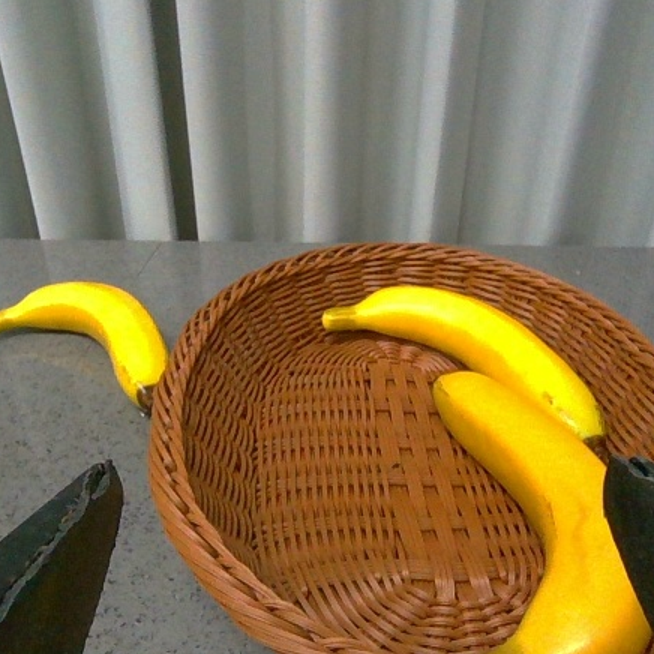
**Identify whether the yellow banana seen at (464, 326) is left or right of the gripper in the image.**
Right

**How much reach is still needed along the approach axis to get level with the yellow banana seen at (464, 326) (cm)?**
26.0 centimetres

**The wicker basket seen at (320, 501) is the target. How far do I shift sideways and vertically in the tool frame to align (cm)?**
0.3 centimetres to the right and 14.7 centimetres down

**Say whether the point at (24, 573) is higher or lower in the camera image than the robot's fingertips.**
Lower

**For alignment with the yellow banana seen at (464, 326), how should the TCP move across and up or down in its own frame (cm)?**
9.8 centimetres to the right and 11.4 centimetres down

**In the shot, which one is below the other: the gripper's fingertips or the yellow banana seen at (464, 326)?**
The gripper's fingertips

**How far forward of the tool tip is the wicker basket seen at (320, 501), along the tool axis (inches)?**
5.5 inches

